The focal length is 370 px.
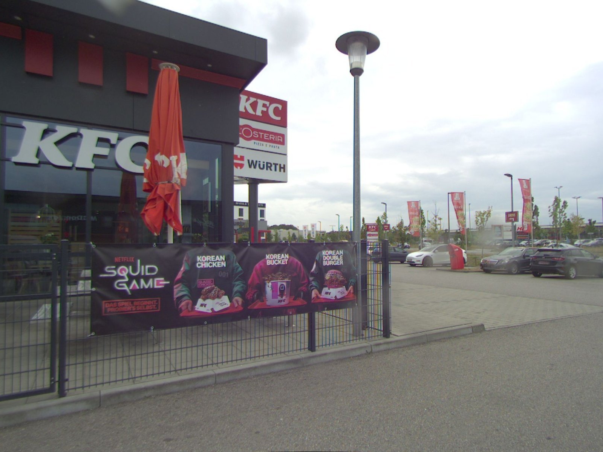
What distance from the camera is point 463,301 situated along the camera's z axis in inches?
332

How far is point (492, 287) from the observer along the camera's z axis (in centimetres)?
1129

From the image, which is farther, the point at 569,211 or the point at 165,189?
the point at 569,211

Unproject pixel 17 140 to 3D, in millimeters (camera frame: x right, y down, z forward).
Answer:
(-6328, -1827, 8493)

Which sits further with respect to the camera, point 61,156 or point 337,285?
point 61,156

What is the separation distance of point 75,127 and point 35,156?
1.06 m

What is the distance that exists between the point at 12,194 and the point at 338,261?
196 feet

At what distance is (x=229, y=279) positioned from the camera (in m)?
3.91

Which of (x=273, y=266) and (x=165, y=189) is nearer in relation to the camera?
(x=273, y=266)

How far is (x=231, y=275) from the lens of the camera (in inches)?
154

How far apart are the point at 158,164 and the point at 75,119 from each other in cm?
466

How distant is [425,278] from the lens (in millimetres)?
14409

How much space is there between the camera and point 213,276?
151 inches

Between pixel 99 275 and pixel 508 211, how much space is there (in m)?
25.6

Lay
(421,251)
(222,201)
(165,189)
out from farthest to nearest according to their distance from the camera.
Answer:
(421,251) > (222,201) > (165,189)

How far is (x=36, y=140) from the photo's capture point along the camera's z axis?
8654 millimetres

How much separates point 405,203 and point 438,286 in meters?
32.4

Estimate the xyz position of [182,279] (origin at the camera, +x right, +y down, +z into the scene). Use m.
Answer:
(-1.18, 0.51, 3.69)

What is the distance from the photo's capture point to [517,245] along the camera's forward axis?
185 ft

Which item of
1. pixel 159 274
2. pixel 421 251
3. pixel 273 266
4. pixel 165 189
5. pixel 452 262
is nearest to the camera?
pixel 159 274

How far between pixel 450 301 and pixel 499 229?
242ft

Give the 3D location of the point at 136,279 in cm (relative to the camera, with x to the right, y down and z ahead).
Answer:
(-152, 48, 348)

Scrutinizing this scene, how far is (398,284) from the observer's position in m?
12.3
